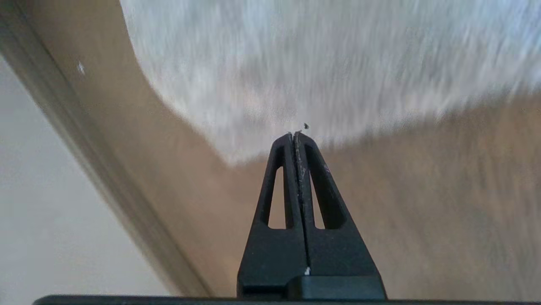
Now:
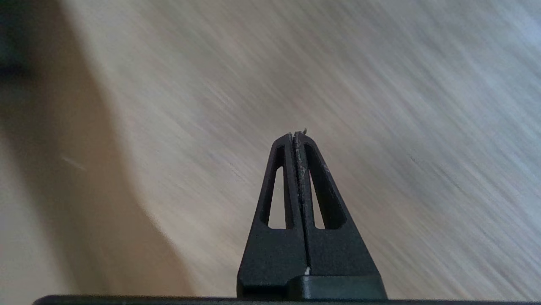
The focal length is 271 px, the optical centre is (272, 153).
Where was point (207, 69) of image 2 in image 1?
out of view
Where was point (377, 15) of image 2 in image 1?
out of view
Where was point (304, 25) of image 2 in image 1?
out of view
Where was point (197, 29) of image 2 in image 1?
out of view
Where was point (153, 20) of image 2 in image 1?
out of view
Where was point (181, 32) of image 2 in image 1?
out of view
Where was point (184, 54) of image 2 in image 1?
out of view
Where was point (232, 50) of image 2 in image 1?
out of view
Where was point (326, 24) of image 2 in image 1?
out of view
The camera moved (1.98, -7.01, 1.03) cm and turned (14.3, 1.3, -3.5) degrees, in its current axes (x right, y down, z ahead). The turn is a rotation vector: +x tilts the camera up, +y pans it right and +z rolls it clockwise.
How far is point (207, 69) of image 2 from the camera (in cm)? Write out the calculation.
Same point in image 1: out of view, so can't triangulate
Depth by eye ≈ 20.9 cm
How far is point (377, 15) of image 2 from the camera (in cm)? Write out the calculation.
Same point in image 1: out of view, so can't triangulate
Depth by eye ≈ 15.6 cm
